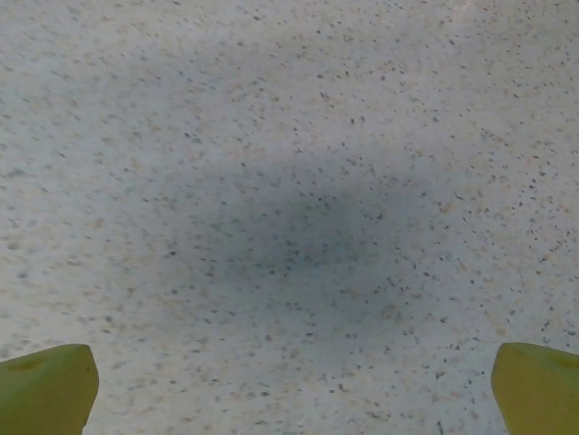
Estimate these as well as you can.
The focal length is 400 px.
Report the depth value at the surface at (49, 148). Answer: about 8.9 in
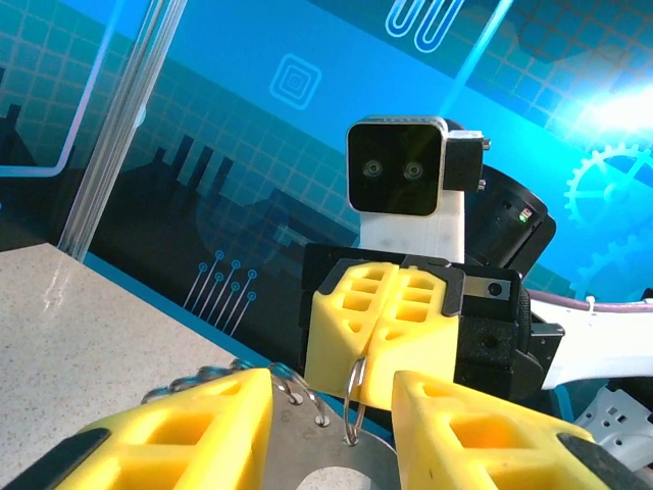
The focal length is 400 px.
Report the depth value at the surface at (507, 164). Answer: about 25.7 in
